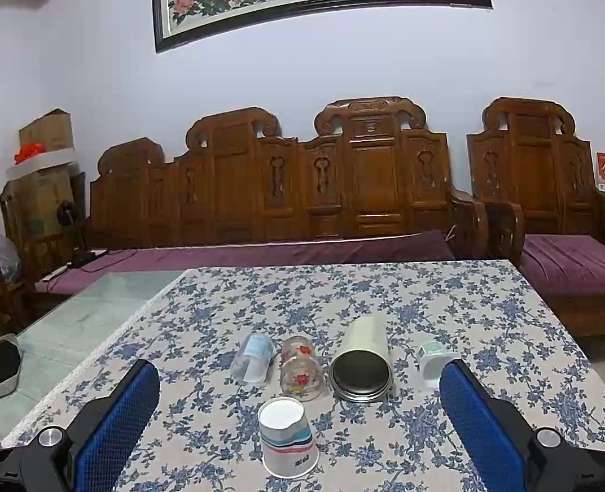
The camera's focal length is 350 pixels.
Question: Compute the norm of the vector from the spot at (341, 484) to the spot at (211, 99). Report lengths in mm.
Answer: 1810 mm

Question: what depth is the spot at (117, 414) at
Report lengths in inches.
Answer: 3 in

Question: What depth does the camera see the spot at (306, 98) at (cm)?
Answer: 160 cm

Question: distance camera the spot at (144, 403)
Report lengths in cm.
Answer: 10 cm

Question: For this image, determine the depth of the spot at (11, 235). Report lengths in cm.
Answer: 166 cm

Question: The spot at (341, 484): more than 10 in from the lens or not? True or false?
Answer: true

